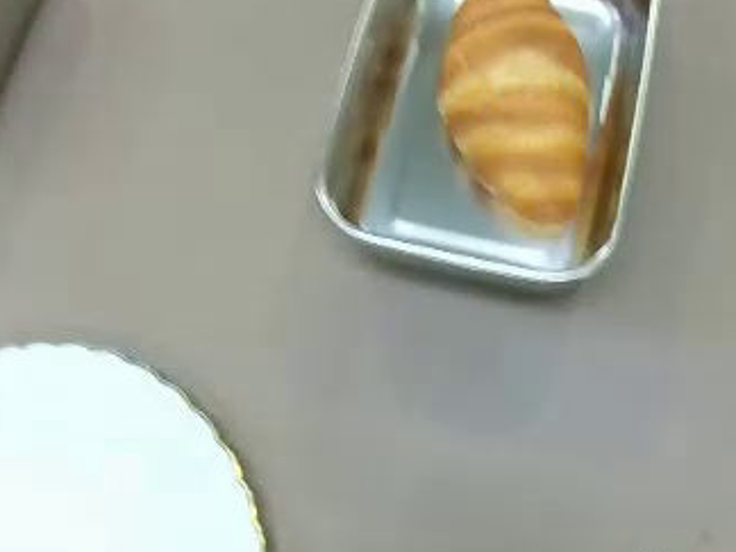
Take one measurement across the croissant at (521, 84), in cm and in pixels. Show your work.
Physical size ~ 6.7 cm
Edges: (441, 80), (589, 88)
Apparent size = sqrt((589 - 441)**2 + (88 - 80)**2) = 148 px
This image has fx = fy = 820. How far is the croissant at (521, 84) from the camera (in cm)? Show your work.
Distance from the camera = focal length * physical size / apparent size = 820 * 6.7 / 148 = 37.1 cm
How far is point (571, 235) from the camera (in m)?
0.364
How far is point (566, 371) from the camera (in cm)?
36.1
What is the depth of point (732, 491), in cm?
34.2
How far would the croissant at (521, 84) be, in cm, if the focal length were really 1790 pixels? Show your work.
Distance from the camera = focal length * physical size / apparent size = 1790 * 6.7 / 148 = 81.0 cm
